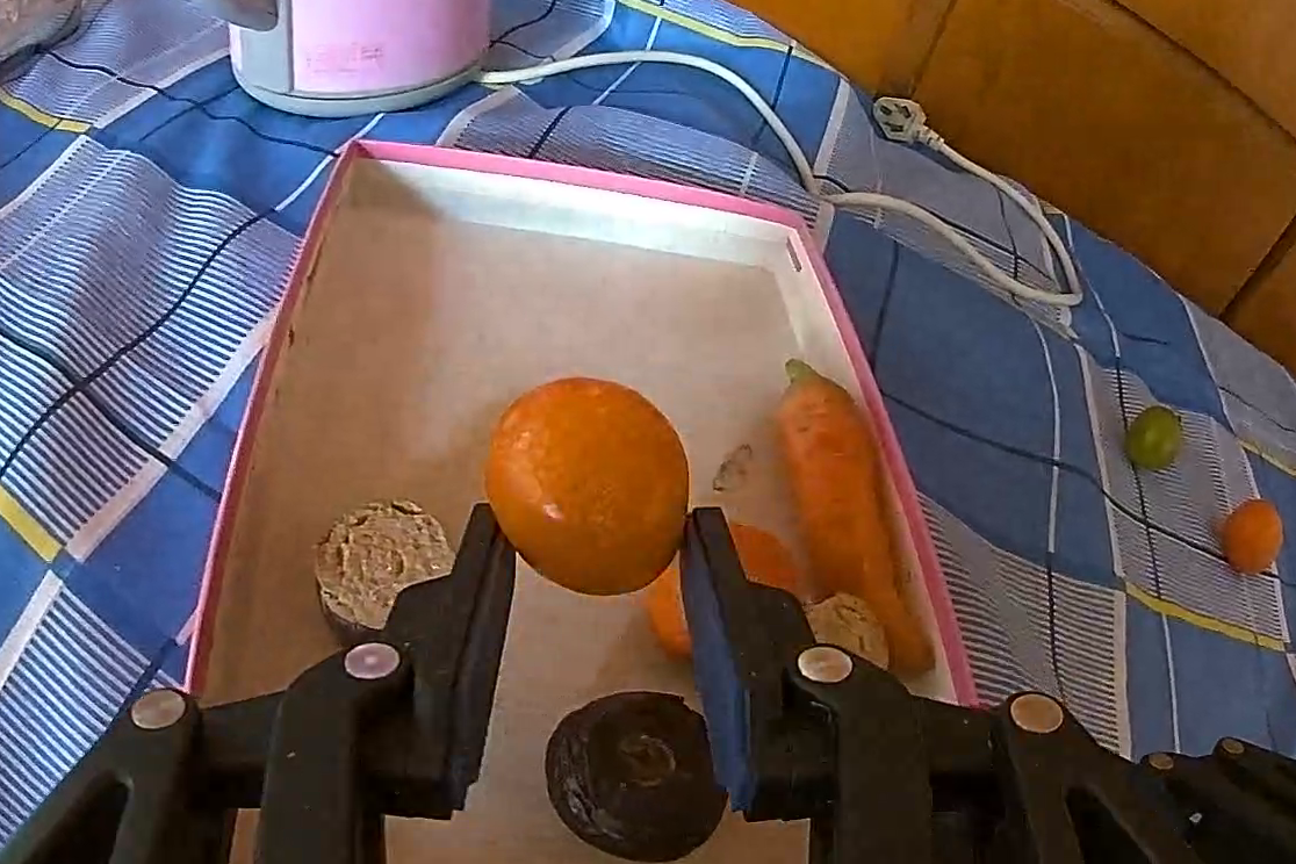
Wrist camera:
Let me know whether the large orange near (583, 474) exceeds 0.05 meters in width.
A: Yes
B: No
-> B: No
